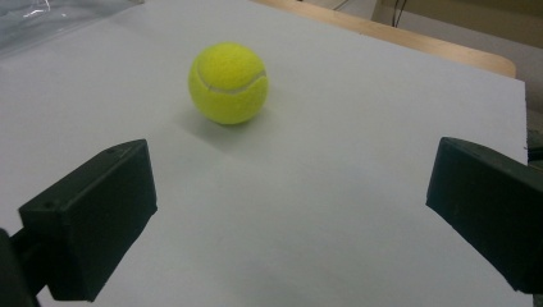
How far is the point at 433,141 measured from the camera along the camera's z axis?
23.8 cm

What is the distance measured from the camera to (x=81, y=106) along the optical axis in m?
0.26

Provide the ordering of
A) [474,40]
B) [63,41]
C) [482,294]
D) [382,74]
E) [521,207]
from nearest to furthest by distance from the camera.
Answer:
1. [521,207]
2. [482,294]
3. [382,74]
4. [63,41]
5. [474,40]

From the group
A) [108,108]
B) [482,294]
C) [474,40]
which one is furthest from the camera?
[474,40]

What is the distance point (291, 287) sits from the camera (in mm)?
161

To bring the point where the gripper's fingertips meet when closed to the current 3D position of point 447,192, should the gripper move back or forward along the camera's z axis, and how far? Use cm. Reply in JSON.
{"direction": "back", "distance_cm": 3.0}

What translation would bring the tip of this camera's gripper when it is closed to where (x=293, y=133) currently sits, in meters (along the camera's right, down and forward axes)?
(0.011, -0.024, 0.132)

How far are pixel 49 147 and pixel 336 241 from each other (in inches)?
9.27

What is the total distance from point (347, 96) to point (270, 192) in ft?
0.46

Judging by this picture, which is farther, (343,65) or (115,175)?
(343,65)

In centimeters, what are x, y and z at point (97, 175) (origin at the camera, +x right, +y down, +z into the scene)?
(-4.1, 0.5, 6.6)

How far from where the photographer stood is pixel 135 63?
1.019 ft

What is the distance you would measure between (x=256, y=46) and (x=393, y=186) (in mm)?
235

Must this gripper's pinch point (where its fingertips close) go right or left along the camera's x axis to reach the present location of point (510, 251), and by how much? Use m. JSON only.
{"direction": "right", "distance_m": 0.048}

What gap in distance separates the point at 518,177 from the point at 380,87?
24.8 centimetres

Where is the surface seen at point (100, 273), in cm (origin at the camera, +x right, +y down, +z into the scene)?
(-4.0, 2.9, 6.6)

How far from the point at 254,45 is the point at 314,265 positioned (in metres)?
0.27

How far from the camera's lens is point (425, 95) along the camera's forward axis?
0.934 feet

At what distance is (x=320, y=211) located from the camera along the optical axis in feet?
0.64

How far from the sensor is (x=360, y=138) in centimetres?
24.1

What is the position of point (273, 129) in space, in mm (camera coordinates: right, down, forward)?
(2, -21, 247)

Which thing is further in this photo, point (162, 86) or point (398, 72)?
point (398, 72)

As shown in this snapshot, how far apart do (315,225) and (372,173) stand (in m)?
0.07

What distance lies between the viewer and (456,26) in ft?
3.69

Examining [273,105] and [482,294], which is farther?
[273,105]

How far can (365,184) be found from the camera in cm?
20.9

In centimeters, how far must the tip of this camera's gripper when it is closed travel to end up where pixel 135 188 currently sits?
5.8
